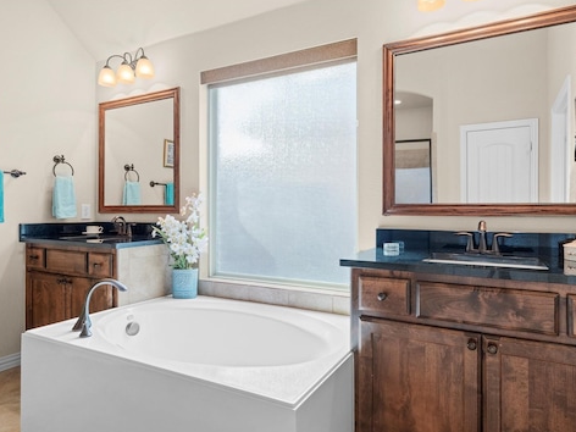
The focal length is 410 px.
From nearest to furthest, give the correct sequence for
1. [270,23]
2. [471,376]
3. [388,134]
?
1. [471,376]
2. [388,134]
3. [270,23]

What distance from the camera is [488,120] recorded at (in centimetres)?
198

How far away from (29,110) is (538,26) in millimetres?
3327

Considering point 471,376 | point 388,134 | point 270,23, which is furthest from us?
point 270,23

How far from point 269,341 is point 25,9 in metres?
2.97

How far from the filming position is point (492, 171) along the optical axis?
6.46 ft

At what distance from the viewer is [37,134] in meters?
3.18

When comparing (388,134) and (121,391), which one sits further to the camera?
(388,134)

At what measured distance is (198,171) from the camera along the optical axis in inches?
116

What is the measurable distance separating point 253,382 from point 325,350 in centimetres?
55

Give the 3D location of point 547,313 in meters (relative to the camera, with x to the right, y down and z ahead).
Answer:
(0.89, 0.33, 1.38)

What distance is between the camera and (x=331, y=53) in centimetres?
240

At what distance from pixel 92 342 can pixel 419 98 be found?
1990 mm

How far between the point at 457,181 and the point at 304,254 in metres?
1.05

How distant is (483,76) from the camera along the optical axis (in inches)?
78.3

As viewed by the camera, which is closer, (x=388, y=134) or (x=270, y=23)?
(x=388, y=134)

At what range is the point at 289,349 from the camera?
222cm

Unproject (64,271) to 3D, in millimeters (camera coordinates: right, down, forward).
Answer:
(-1539, 382, 2894)

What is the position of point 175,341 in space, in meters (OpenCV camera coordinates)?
(-0.68, 0.76, 2.52)

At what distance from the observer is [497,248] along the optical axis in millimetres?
1868

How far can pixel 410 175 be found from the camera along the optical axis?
7.09 feet

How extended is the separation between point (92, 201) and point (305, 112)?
6.82ft

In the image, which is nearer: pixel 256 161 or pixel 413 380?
pixel 413 380
